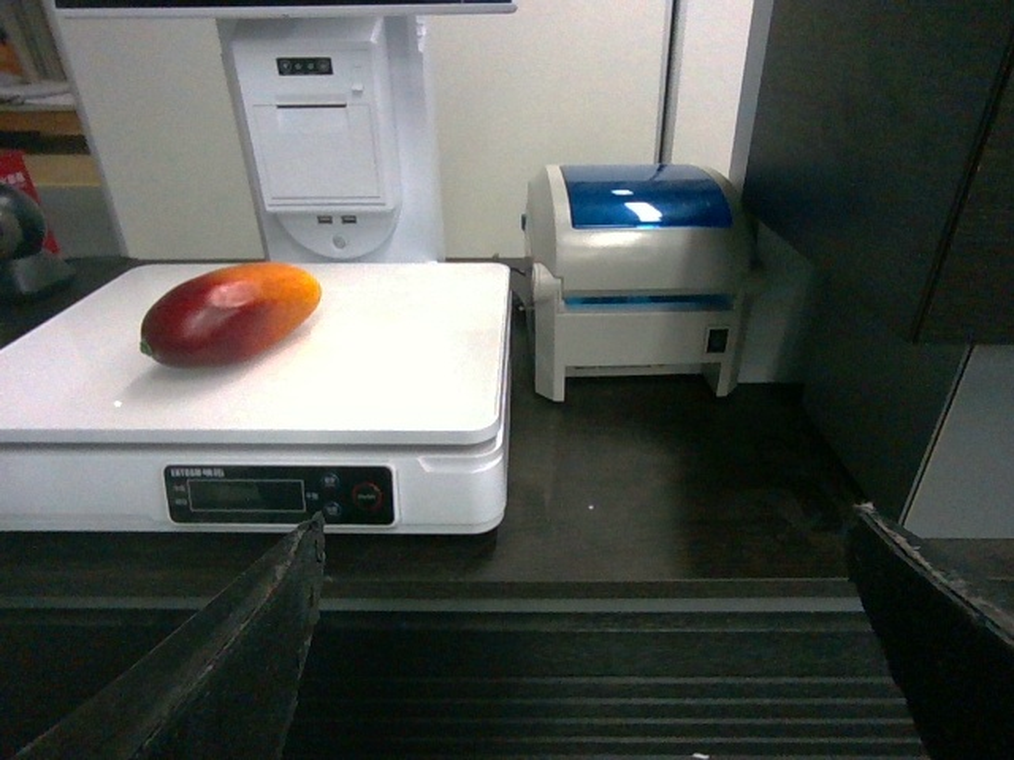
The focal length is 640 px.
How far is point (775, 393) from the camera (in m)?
0.56
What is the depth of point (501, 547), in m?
0.40
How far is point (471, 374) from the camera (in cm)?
41.1
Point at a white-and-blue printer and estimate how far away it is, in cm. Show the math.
Position in the image: (637, 277)
Endpoints: (531, 284), (754, 277)
Size in pixels = √((754 − 531)² + (284 − 277)²) = 223 px
Actual size ≈ 17.4 cm
Depth = focal length × actual size / size in pixels = 640 × 17.4 / 223 = 49.9 cm
